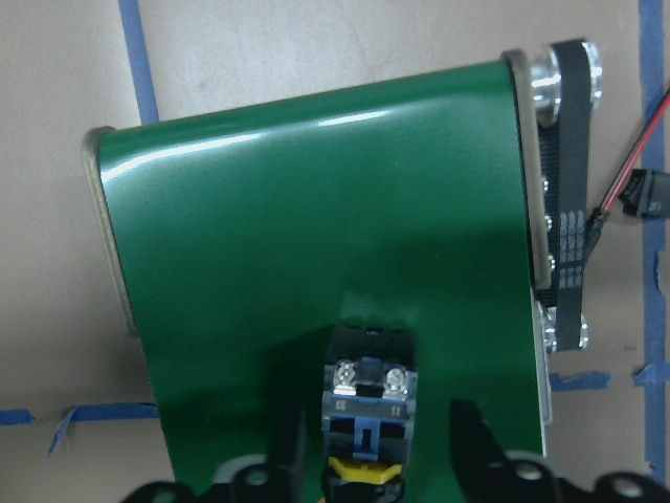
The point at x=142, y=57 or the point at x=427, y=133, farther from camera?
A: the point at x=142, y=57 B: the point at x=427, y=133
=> A: the point at x=142, y=57
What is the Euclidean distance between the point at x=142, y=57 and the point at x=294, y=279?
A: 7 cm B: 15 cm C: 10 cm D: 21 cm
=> B: 15 cm
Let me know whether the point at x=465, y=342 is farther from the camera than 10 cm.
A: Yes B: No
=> A: Yes
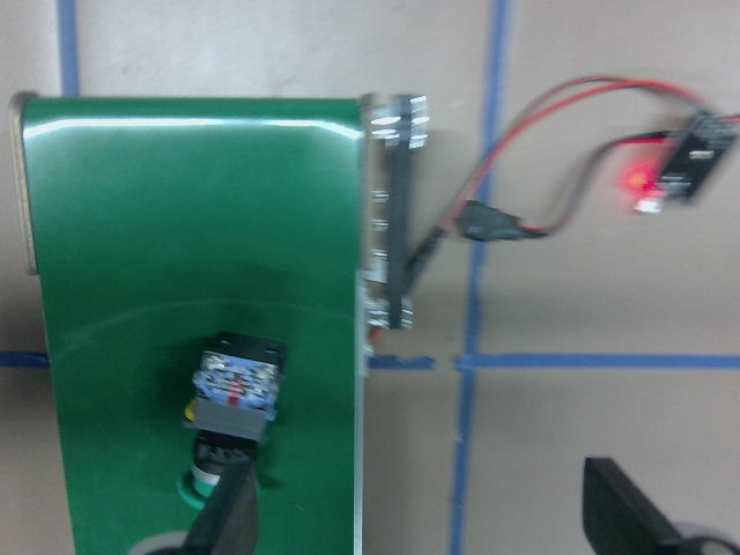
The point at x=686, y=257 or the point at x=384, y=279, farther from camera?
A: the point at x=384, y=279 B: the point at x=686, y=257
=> B: the point at x=686, y=257
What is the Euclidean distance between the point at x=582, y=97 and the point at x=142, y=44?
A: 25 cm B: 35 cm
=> A: 25 cm
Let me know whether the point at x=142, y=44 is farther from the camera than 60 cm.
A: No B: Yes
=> A: No
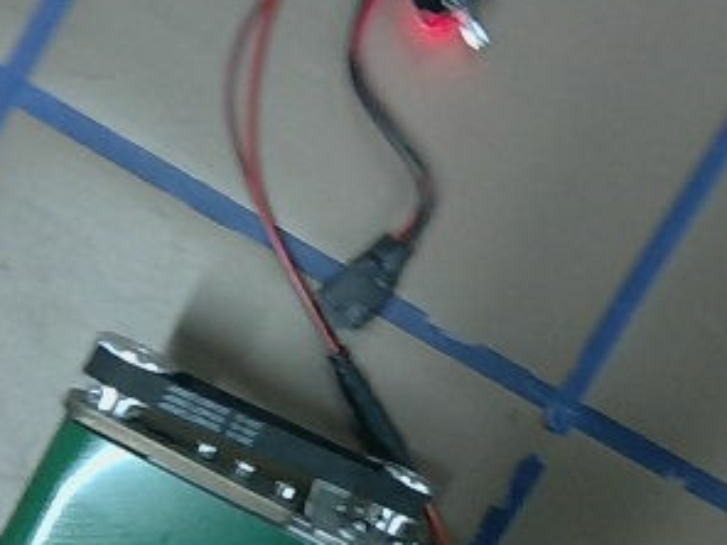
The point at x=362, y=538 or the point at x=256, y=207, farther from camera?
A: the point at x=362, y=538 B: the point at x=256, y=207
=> B: the point at x=256, y=207
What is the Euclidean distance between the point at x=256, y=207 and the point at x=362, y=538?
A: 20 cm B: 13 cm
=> B: 13 cm
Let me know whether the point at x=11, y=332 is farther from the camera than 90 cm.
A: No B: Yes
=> A: No
